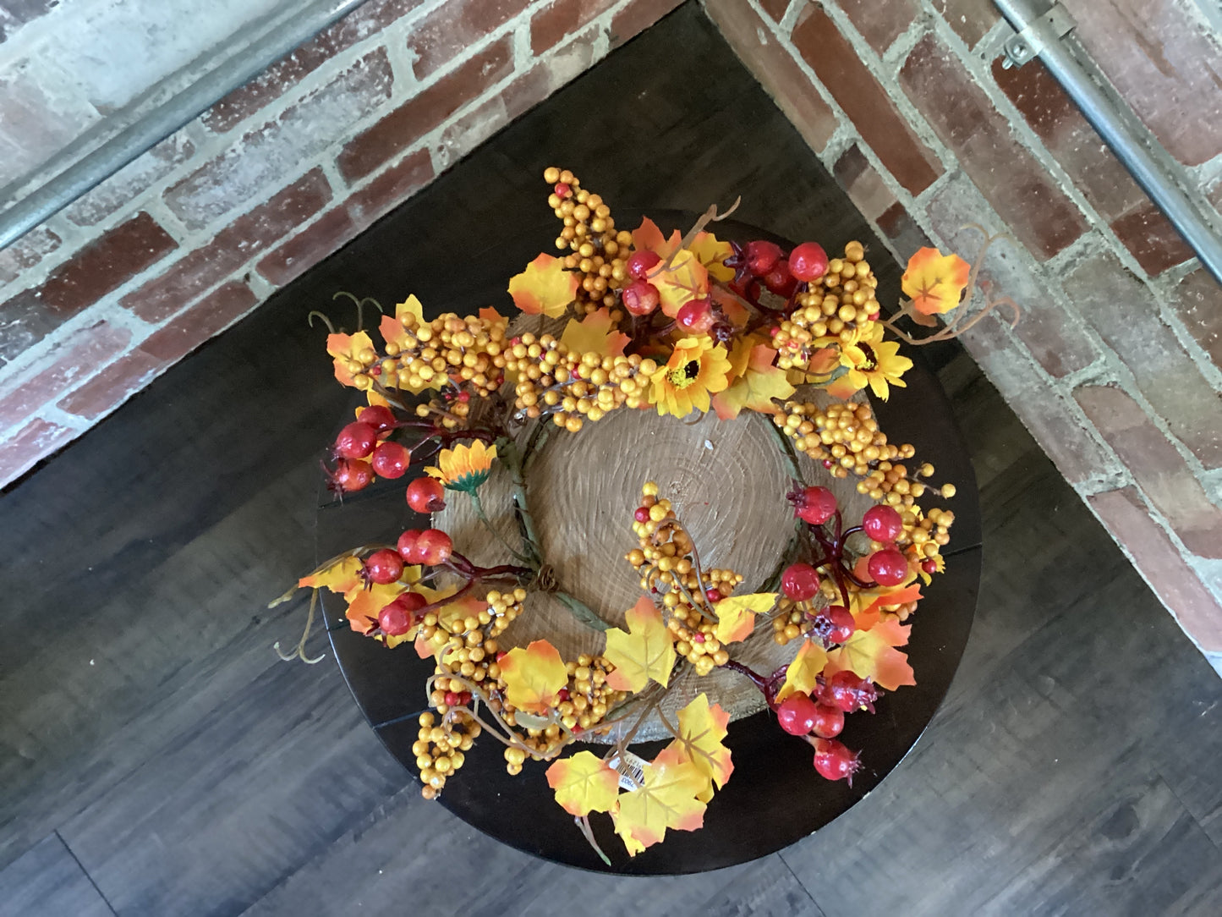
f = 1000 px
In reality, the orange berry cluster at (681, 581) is 5 cm wide.
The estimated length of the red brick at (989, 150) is 19 cm.
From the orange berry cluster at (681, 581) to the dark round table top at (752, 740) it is 19 cm.
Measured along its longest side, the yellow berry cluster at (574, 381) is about 8 cm.
